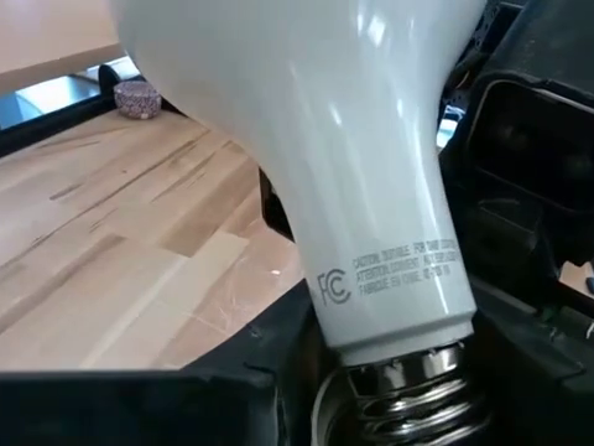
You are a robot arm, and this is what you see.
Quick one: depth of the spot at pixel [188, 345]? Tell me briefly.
334 mm, roughly.

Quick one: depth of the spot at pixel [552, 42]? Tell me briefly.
95 mm, roughly.

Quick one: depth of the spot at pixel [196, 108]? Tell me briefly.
99 mm, roughly.

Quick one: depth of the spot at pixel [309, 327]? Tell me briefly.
79 mm, roughly.

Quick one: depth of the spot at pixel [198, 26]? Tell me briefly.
84 mm, roughly.

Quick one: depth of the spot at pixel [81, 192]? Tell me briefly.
474 mm, roughly.

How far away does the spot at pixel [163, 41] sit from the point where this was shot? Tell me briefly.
Maybe 90 mm.

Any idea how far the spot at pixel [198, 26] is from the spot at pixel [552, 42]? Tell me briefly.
~85 mm

